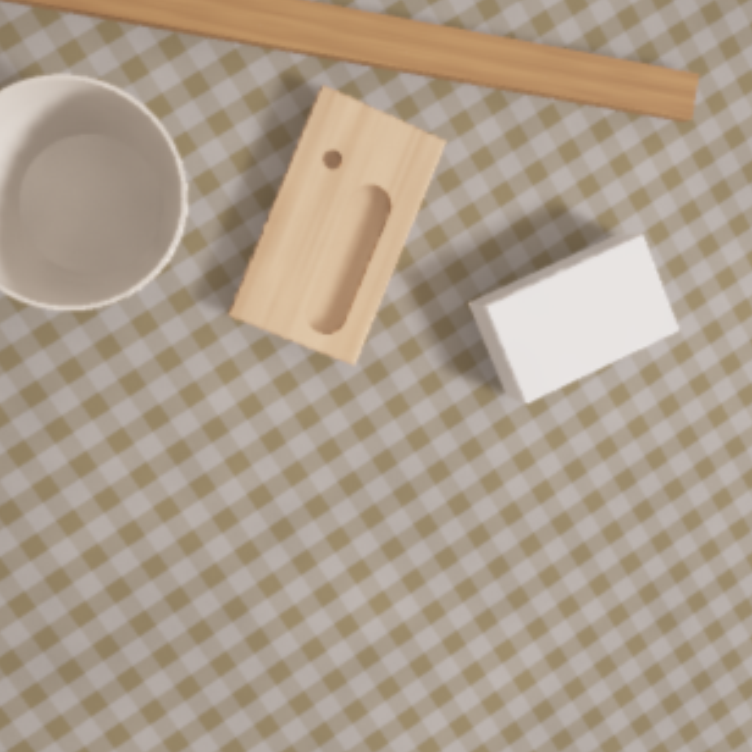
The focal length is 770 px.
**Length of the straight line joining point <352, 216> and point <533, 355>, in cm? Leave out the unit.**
8

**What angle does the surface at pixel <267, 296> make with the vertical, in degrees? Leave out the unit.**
90

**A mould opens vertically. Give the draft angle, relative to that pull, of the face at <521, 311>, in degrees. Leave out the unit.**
90

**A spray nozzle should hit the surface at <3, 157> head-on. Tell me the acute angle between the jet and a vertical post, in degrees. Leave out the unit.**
72

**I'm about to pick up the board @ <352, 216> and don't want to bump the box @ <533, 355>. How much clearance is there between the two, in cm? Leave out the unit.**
3

